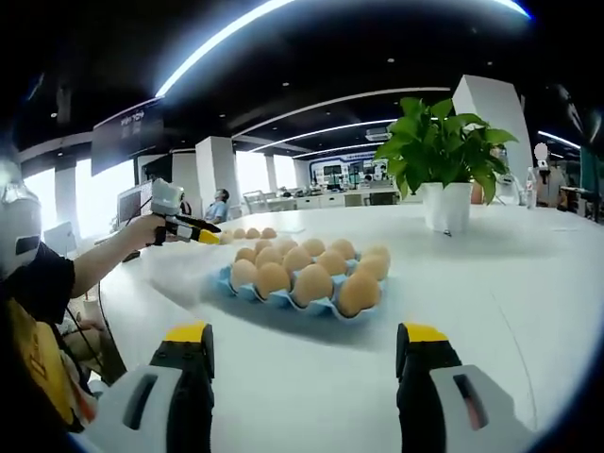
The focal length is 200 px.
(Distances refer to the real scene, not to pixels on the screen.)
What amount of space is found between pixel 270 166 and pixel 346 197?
296.7 centimetres

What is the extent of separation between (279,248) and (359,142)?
216.33 inches

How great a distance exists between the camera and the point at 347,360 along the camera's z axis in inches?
5.38

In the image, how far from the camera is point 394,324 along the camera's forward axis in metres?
0.168

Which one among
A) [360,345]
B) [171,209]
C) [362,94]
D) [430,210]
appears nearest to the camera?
[360,345]

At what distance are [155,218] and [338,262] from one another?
39.1cm

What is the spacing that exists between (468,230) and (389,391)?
0.489 metres

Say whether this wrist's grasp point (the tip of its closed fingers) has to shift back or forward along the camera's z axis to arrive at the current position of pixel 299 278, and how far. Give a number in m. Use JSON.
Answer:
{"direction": "forward", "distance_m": 0.066}

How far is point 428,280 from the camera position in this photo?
0.757ft

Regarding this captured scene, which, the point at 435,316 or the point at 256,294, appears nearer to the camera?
the point at 435,316

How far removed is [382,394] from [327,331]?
0.089 m

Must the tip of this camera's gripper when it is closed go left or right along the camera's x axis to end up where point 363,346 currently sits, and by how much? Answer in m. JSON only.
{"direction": "right", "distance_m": 0.040}

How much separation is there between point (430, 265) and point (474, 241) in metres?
0.186

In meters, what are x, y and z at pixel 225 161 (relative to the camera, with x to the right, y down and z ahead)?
(-1.875, -1.641, 4.165)

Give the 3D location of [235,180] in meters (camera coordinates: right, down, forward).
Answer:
(-1.693, -1.244, 4.490)

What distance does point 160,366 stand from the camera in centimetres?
5.1

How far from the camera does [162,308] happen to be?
0.233 m

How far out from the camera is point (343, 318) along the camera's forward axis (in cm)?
16.7

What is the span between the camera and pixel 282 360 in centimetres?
14.6

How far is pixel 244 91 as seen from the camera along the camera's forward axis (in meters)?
2.438

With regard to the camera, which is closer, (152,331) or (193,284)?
(152,331)

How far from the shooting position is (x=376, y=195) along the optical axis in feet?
11.087

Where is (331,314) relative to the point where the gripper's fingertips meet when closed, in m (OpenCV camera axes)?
(0.018, 0.036, 0.076)

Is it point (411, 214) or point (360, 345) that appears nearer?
point (360, 345)

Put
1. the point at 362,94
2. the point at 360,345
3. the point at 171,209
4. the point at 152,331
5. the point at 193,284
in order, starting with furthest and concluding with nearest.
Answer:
the point at 362,94
the point at 171,209
the point at 193,284
the point at 152,331
the point at 360,345

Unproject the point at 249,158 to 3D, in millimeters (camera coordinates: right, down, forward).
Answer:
(-1497, -1989, 4927)

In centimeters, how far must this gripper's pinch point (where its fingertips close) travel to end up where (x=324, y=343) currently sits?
5.9
